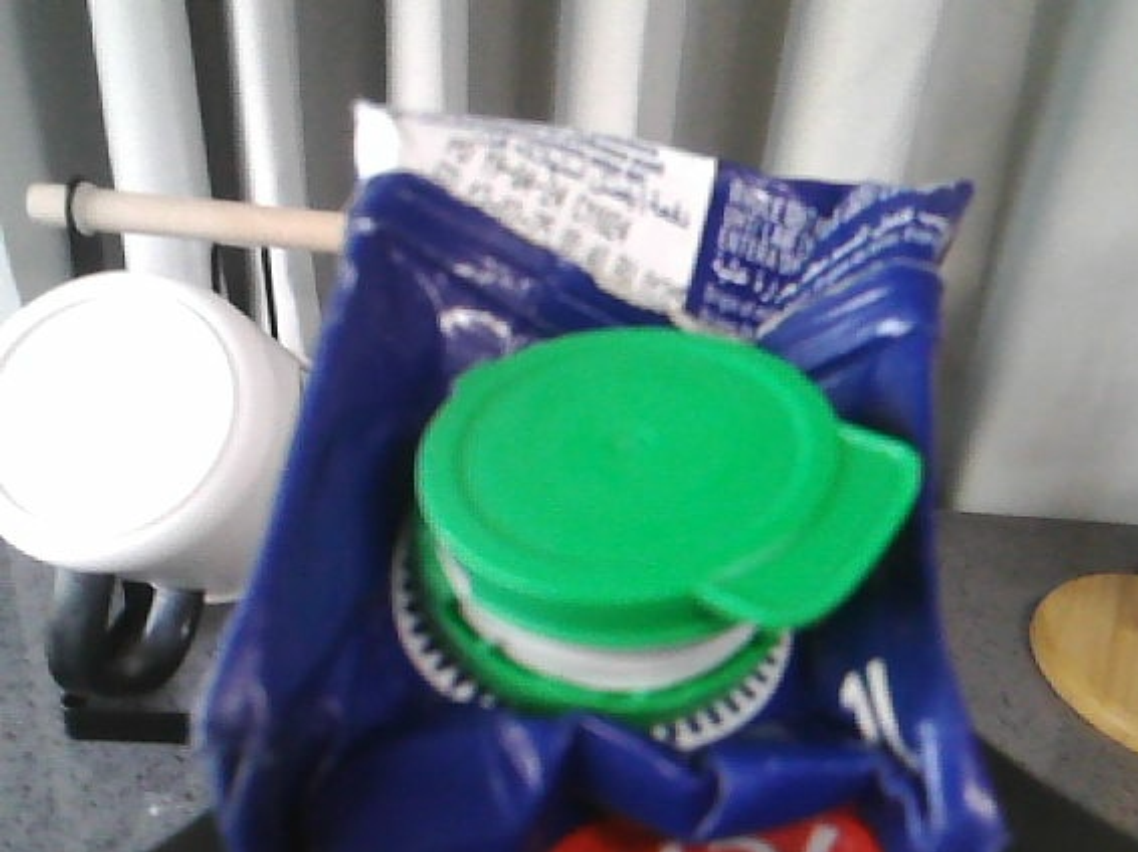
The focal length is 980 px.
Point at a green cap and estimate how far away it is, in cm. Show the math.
Position in the image: (632, 487)
Edge pixels: (417, 488), (917, 488)
Span in the image = 917 - 417 = 500 px
Physical span ~ 3.4 cm
Distance from the camera = focal length * physical span / span in the image = 980 * 3.4 / 500 = 6.7 cm
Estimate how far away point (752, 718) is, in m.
0.069
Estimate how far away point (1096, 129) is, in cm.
44.1
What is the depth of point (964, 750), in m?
0.064
